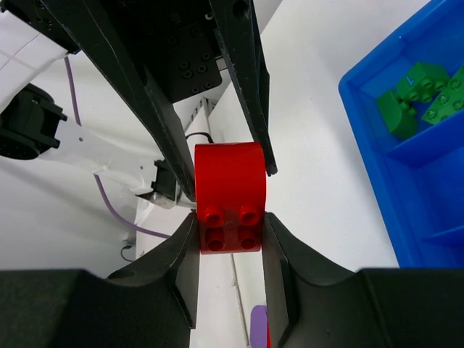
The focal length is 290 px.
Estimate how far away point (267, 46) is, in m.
0.609
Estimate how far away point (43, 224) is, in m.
1.184
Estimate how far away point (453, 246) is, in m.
0.239
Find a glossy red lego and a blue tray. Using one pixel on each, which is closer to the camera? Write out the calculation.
Glossy red lego: pixel (229, 170), depth ≈ 12.8 cm
Blue tray: pixel (416, 173), depth ≈ 28.3 cm
Compare the depths: 12.8 < 28.3
Answer: glossy red lego
